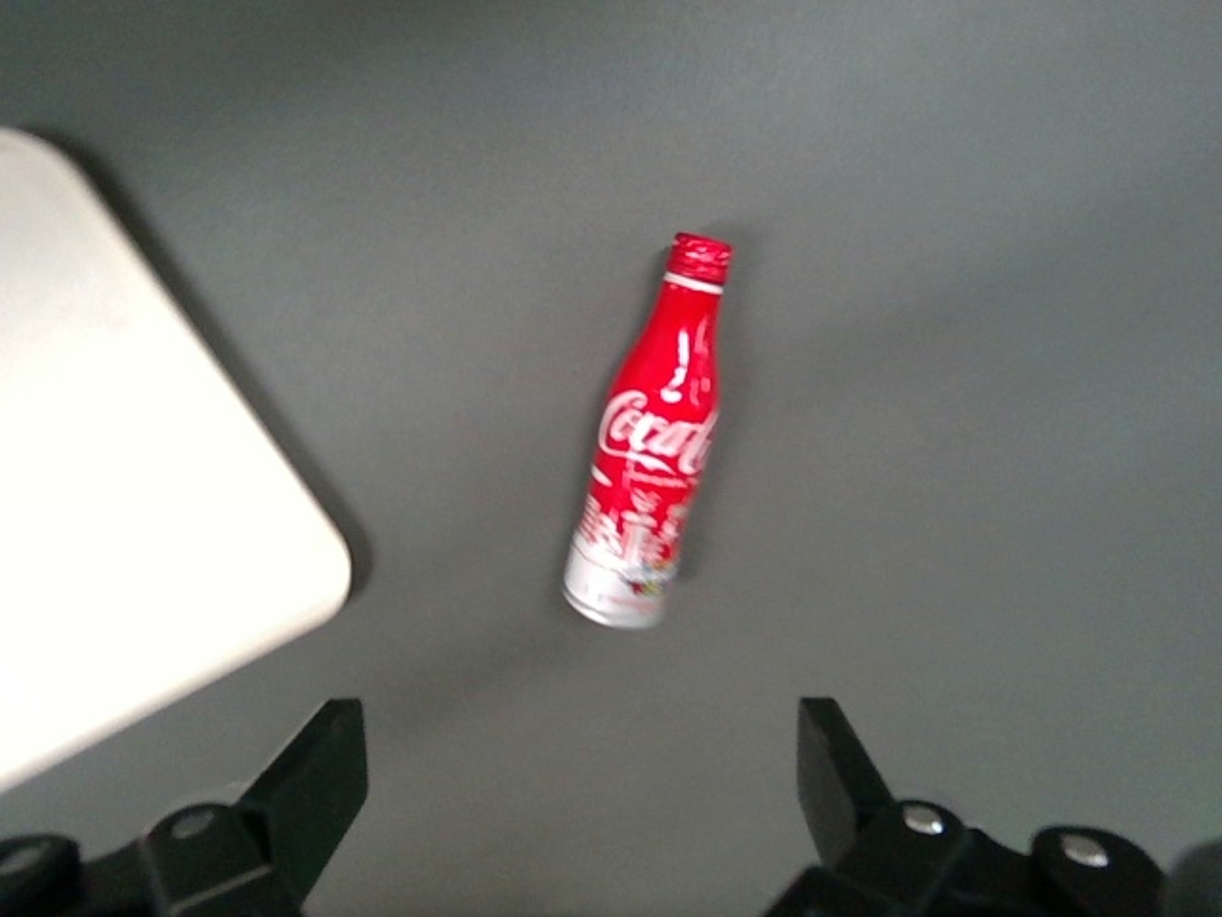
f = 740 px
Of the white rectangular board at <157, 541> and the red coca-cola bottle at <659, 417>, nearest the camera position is the red coca-cola bottle.
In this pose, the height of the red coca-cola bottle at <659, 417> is 0.054m.
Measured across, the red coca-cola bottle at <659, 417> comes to 0.050m.
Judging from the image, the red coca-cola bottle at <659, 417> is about 0.186m long.
